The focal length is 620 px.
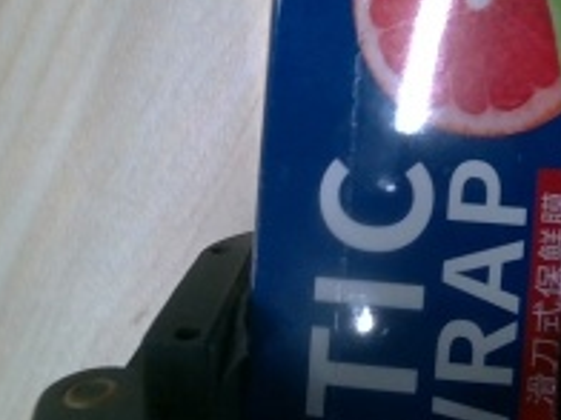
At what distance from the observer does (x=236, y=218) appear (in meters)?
0.13

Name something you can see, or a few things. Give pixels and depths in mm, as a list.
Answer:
- box (436, 270): 77 mm

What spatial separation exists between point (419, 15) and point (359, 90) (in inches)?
0.47

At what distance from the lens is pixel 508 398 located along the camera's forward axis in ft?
0.25

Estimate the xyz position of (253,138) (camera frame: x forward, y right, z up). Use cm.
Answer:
(13.2, -0.5, 1.5)

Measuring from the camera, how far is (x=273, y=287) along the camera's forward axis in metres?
0.08

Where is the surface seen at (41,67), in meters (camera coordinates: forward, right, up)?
(0.133, -0.047, 0.029)

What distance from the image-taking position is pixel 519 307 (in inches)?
2.99

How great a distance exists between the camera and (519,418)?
0.247 feet

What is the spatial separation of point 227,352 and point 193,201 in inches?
2.30

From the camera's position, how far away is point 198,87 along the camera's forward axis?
13.2 cm

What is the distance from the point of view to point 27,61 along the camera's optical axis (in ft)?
0.44

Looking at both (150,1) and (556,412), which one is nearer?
(556,412)

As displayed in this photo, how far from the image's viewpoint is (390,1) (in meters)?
0.08

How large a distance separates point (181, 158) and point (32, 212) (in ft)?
0.10

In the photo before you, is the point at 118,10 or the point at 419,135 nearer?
the point at 419,135

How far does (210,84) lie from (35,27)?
36 millimetres
